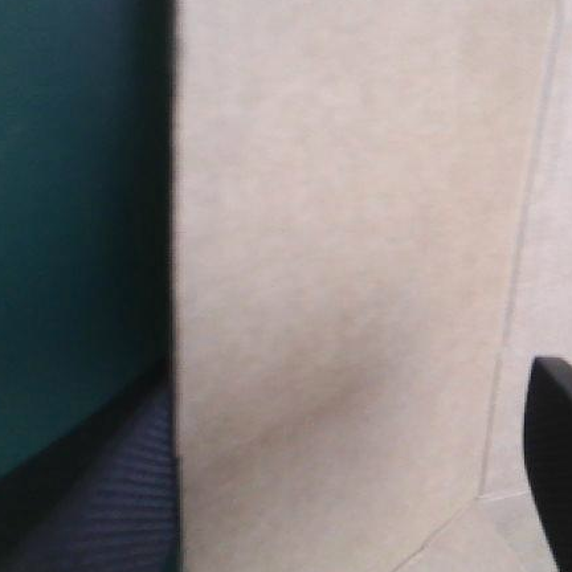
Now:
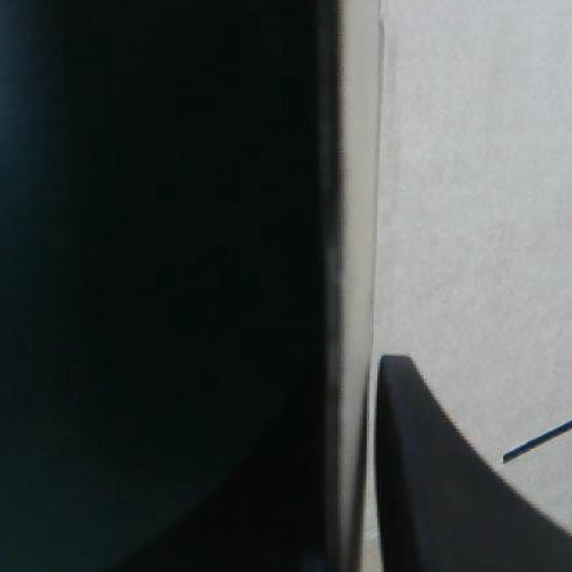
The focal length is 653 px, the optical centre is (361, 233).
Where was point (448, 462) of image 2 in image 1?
on the gripper
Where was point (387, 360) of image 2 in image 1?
on the gripper
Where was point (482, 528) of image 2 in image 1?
on the gripper
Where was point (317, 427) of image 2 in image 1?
on the gripper
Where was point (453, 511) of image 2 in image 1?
on the gripper
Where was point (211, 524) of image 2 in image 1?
on the gripper
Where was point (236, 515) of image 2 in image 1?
on the gripper
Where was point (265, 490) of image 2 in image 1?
on the gripper
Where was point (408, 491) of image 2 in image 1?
on the gripper
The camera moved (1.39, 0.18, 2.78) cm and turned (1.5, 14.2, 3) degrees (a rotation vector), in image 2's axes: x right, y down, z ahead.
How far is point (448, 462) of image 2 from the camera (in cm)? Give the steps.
Match in image 1: it moves with the camera, so can't triangulate
Depth ≈ 8.1 cm
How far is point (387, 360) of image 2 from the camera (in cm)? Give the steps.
Match in image 1: it moves with the camera, so can't triangulate
Depth ≈ 11.4 cm
